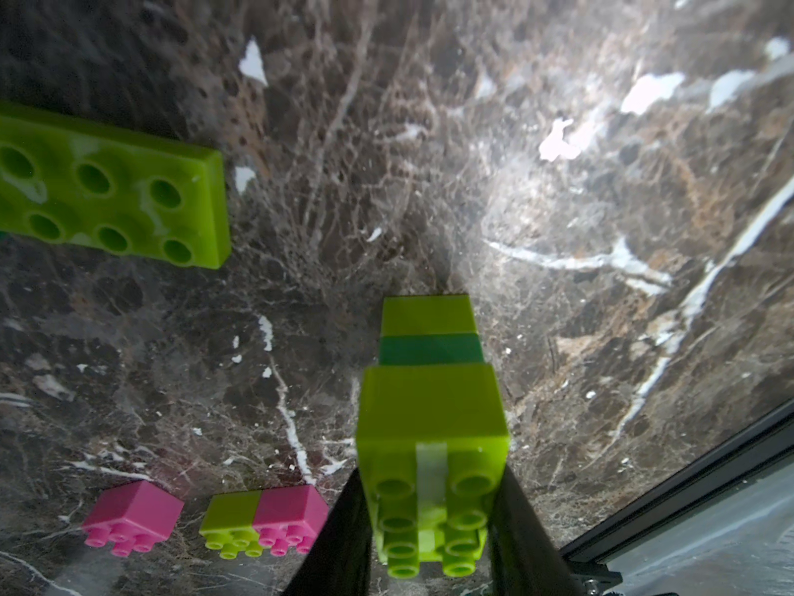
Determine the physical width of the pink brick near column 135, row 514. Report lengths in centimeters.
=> 4.3 cm
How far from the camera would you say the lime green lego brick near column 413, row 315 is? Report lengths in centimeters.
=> 11.3 cm
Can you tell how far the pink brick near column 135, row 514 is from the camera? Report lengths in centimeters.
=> 18.3 cm
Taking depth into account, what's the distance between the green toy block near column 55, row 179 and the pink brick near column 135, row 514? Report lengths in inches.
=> 7.3 in
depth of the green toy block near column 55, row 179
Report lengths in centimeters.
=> 8.3 cm
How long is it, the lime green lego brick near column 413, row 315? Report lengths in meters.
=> 0.031 m
